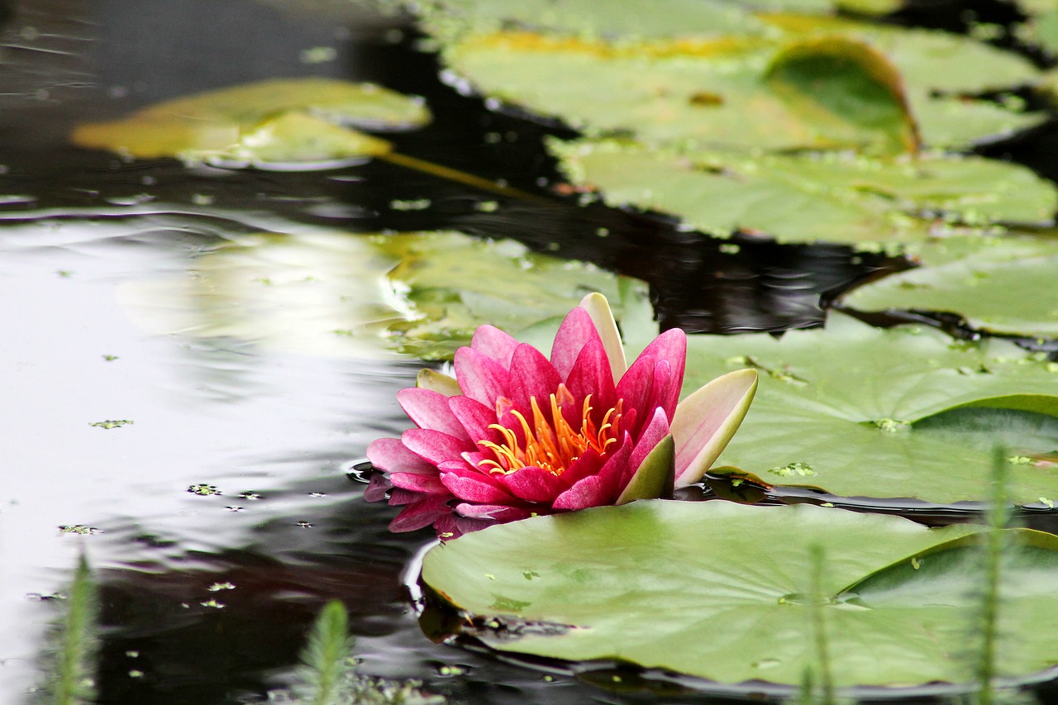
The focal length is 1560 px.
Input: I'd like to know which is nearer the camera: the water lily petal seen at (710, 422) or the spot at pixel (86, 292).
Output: The water lily petal seen at (710, 422) is the nearer one.
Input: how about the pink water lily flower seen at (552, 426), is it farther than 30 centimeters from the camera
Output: yes
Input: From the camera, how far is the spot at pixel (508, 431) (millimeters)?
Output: Somewhere near 476 millimeters.
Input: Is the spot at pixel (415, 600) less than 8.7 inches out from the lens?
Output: no
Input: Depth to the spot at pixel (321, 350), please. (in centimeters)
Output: Its depth is about 58.2 centimeters.
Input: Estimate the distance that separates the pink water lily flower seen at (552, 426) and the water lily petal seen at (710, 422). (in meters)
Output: Roughly 0.049 meters.
